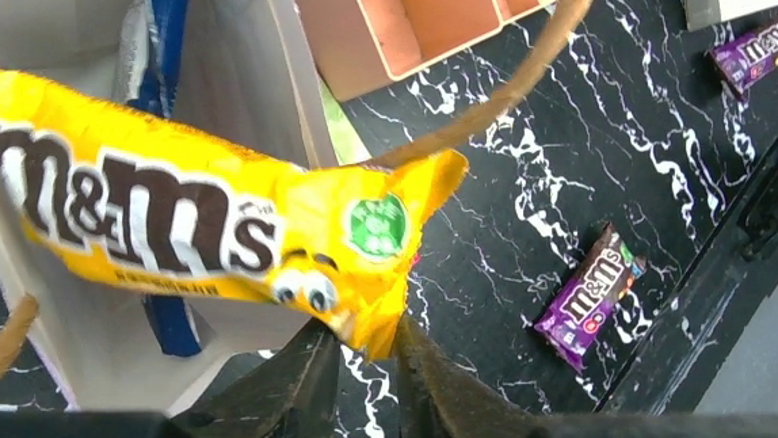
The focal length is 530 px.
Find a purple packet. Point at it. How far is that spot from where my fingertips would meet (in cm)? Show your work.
Where the fingertips would meet: pixel (365, 324), depth ≈ 14.9 cm
Purple packet: pixel (569, 324), depth ≈ 45.8 cm
Ahead = object depth − fingertip depth = 45.8 − 14.9 = 30.9 cm
Right of the fingertips ≈ 17.2 cm
Down from the fingertips ≈ 3.9 cm
Total distance = √(ahead² + right² + down²) = √(30.9² + 17.2² + 3.9²) = 35.6 cm
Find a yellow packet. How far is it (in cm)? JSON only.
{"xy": [148, 205], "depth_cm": 10.7}
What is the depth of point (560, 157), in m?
0.454
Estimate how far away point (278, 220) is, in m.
0.107
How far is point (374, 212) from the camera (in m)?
0.111
